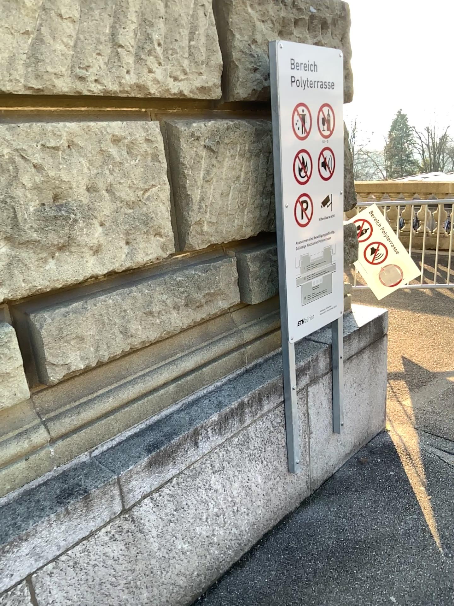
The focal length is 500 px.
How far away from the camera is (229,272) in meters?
1.95

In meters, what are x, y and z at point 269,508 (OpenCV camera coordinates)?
(0.19, 0.91, 2.14)

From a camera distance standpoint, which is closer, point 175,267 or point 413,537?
point 175,267

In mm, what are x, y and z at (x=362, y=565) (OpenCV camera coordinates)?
(529, 1048, 1951)

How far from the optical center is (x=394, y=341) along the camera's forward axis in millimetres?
4270

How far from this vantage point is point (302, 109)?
6.17 feet

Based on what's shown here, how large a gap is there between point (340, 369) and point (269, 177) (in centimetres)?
96

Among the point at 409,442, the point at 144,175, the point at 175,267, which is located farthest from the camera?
the point at 409,442

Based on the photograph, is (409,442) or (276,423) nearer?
(276,423)

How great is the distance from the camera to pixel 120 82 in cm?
147

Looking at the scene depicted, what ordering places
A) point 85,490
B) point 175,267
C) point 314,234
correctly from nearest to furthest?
point 85,490
point 175,267
point 314,234

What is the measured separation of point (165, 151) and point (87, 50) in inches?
15.7

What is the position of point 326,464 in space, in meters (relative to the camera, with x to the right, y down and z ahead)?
(0.49, 0.82, 2.45)

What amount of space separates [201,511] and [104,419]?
1.71 feet

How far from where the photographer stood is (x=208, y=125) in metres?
1.77

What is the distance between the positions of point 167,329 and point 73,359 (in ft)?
1.25

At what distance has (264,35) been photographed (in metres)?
1.92

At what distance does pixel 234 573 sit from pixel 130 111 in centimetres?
172

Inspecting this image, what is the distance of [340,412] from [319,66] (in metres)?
1.54

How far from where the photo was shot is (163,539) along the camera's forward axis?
1678 mm

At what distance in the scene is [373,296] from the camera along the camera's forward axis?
481 centimetres

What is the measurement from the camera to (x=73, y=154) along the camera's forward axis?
1412mm

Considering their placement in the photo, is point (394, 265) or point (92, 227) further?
point (394, 265)
